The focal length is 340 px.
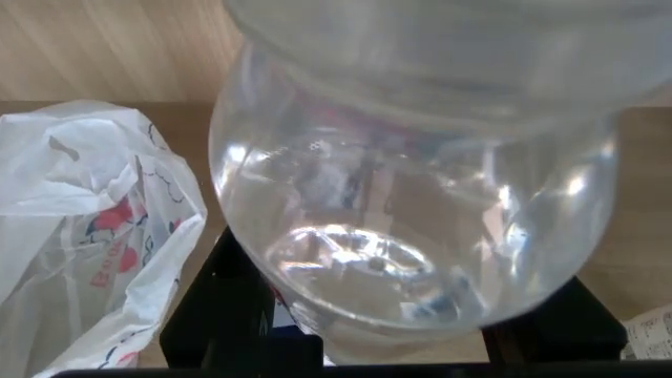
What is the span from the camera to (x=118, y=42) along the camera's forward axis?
16.26 inches

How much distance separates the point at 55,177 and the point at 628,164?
2.104 ft

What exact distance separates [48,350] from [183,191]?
201 millimetres

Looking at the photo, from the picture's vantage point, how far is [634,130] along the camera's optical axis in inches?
16.93

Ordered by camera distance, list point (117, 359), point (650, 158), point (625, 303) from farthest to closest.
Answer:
point (650, 158) > point (625, 303) > point (117, 359)

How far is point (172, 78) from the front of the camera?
0.448 m

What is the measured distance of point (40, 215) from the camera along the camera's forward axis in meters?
0.355

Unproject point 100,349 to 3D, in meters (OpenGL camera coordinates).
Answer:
(-0.165, -0.115, -0.236)

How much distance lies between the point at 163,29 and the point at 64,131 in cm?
15.9

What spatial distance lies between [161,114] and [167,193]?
0.210 meters

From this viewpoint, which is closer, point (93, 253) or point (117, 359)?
point (117, 359)

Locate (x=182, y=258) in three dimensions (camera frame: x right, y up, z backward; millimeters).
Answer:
(-121, -58, -268)

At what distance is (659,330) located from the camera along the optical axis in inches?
8.95

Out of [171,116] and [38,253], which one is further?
[171,116]

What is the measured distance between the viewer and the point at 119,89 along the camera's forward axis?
1.563 feet

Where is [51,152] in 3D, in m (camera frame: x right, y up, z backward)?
(-0.284, 0.033, -0.337)

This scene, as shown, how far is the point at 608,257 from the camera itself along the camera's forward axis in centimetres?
33.6

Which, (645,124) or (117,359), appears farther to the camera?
(645,124)

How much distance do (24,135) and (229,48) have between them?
0.220m

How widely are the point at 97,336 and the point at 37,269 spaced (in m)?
0.170

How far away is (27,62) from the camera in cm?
45.5

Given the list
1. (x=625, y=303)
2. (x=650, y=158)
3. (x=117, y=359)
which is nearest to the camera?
(x=117, y=359)

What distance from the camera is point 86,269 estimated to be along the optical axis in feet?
1.148
